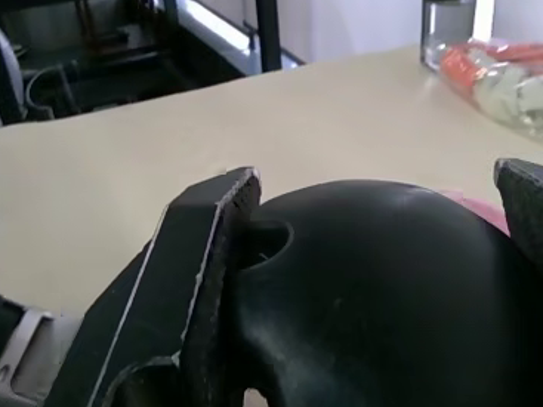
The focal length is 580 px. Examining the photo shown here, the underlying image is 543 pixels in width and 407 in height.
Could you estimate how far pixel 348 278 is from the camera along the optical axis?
6.9 centimetres

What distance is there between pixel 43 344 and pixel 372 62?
714mm

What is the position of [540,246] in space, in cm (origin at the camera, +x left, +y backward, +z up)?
(-3.7, -7.6, -0.6)

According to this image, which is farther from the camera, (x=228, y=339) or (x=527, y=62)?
(x=527, y=62)

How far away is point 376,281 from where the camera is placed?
0.07 m

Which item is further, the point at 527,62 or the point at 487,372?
the point at 527,62

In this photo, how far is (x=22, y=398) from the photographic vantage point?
1.095 feet

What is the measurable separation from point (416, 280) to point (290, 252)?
16 millimetres

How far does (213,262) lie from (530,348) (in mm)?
38

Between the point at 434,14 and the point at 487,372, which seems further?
the point at 434,14

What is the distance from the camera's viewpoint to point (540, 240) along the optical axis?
0.08 meters

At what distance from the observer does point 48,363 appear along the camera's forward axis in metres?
0.34

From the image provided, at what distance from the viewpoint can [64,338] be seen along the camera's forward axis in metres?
0.35

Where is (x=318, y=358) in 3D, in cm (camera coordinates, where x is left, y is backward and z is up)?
(-0.5, -6.5, -1.7)

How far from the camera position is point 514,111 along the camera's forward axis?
67.6 cm

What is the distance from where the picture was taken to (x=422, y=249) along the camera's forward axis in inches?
2.83

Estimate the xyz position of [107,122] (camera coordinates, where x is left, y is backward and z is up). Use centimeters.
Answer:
(22.6, -81.3, 11.4)

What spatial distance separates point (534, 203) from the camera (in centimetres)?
7.8
